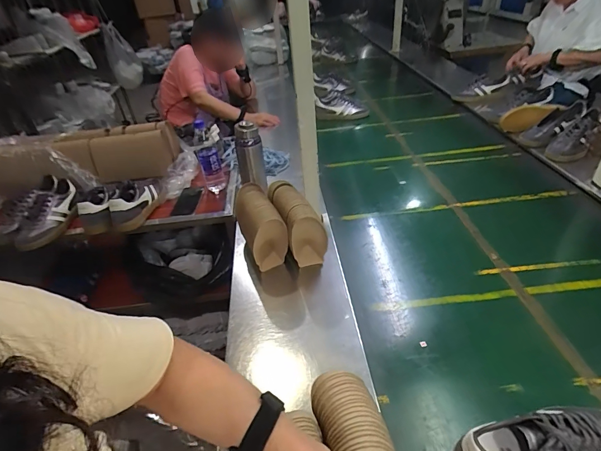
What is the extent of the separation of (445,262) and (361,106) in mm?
986

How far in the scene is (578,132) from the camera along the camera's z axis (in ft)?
3.887

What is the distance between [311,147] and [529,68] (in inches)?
63.17

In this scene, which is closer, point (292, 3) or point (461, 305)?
point (292, 3)

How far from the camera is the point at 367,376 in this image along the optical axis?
65.9 cm

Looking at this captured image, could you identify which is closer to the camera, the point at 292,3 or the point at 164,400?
the point at 164,400

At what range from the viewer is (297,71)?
737mm

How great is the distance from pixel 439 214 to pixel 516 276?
0.927 feet

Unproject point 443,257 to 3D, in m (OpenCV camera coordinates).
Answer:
(0.363, 0.082, 0.918)

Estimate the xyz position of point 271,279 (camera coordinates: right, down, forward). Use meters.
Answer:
(-0.072, 0.133, 0.889)

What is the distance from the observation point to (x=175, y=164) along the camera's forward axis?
1.207 meters

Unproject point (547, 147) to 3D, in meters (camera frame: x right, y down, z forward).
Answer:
(0.829, -0.264, 1.213)

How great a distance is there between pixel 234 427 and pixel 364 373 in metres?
0.375

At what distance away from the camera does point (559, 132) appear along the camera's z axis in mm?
1257

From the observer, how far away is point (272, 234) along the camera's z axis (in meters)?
0.843

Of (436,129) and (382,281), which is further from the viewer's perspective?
(436,129)

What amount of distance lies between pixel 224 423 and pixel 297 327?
1.346 ft

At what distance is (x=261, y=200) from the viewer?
86.0 cm

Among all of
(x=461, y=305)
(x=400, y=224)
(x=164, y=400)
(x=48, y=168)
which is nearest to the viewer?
(x=164, y=400)

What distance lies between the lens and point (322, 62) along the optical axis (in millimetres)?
2499

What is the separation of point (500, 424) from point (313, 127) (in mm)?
652

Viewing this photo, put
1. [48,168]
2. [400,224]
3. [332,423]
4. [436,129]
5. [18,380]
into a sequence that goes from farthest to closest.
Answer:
[436,129] → [48,168] → [400,224] → [332,423] → [18,380]

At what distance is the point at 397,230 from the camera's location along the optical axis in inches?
40.01
